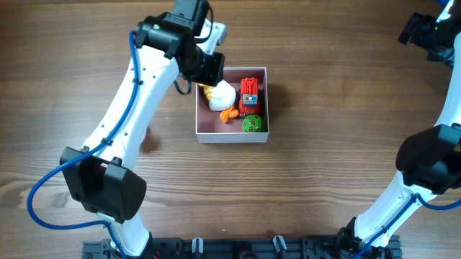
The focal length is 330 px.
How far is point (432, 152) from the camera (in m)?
0.481
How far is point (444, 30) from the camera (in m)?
0.612
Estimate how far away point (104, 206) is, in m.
0.475
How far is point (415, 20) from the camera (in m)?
0.709
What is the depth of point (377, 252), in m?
0.674
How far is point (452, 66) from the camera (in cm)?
70.1
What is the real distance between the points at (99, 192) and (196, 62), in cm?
28.5
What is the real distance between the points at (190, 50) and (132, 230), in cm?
33.9
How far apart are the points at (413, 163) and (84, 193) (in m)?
0.494
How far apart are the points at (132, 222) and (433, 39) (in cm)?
68.0
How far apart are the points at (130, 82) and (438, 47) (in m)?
0.601
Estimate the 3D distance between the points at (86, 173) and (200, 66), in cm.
28.2
